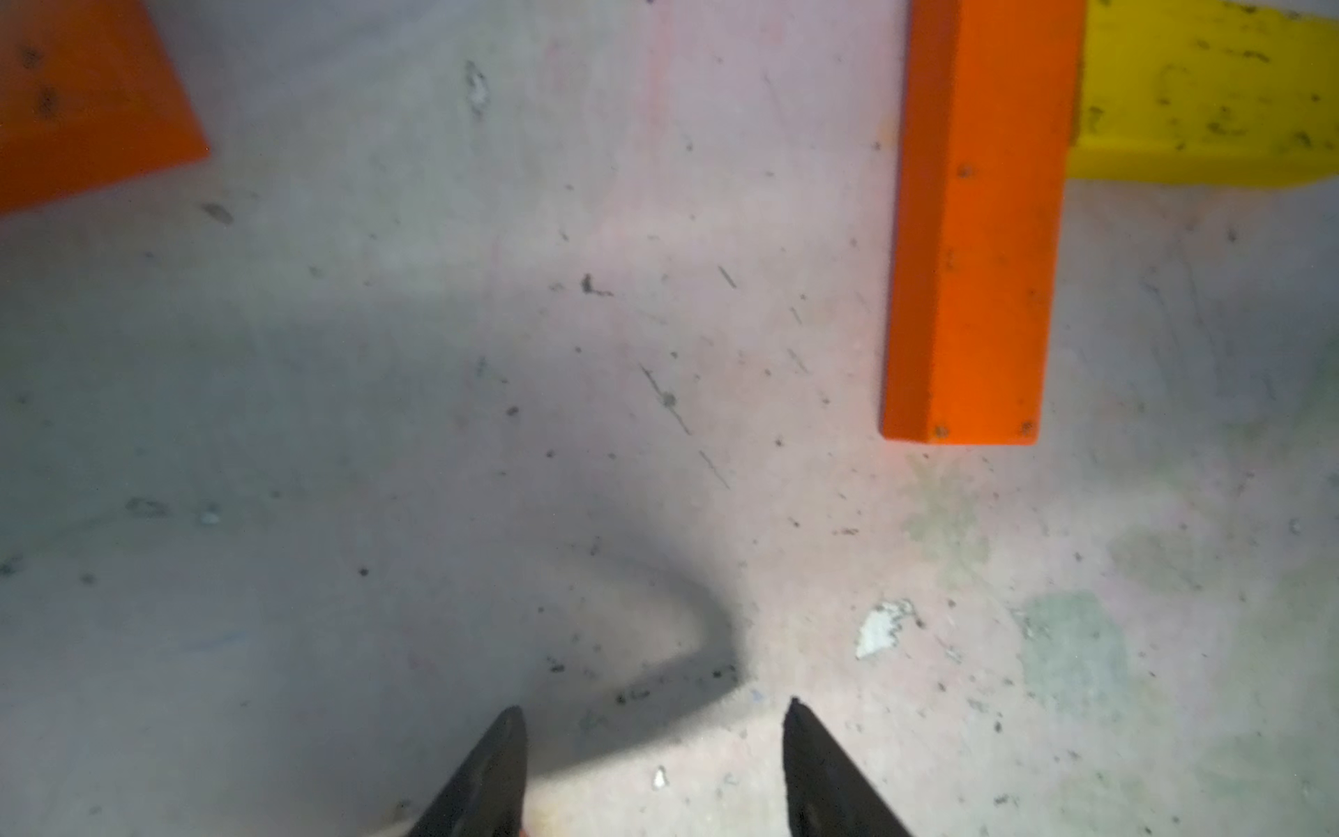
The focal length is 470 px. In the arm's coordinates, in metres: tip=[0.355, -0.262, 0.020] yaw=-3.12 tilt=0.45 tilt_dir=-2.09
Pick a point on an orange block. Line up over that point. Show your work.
Orange block: at (992, 54)
Spot straight below the gripper: (648, 698)
Gap right in the image ≈ 0.063 m
Gap up in the image ≈ 0.120 m
Image right, in the arm's axes = (cos(yaw), sin(yaw)) = (cos(-3.12), sin(-3.12)) = (-1.000, -0.022)
Image up, in the arm's axes = (-sin(yaw), cos(yaw)) = (0.022, -1.000)
Move = gap right · image right + gap up · image up = 0.063 · (-1.000, -0.022) + 0.120 · (0.022, -1.000) = (-0.060, -0.121) m
Target = tip + move = (0.355, -0.262) + (-0.060, -0.121) = (0.295, -0.383) m
Distance to move = √((-0.060)² + (-0.121)²) = 0.135 m
Already lined up (within 0.02 m)? 0.135 ≥ 0.02, so no
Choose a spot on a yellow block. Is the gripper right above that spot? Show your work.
Yellow block: at (1211, 82)
Spot straight below the gripper: (648, 698)
Gap right in the image ≈ 0.118 m
Gap up in the image ≈ 0.121 m
Image right, in the arm's axes = (cos(yaw), sin(yaw)) = (cos(-3.12), sin(-3.12)) = (-1.000, -0.022)
Image up, in the arm's axes = (-sin(yaw), cos(yaw)) = (0.022, -1.000)
Move = gap right · image right + gap up · image up = 0.118 · (-1.000, -0.022) + 0.121 · (0.022, -1.000) = (-0.115, -0.124) m
Target = tip + move = (0.355, -0.262) + (-0.115, -0.124) = (0.240, -0.386) m
Distance to move = √((-0.115)² + (-0.124)²) = 0.169 m
Lined up (within 0.02 m)? 0.169 ≥ 0.02, so no
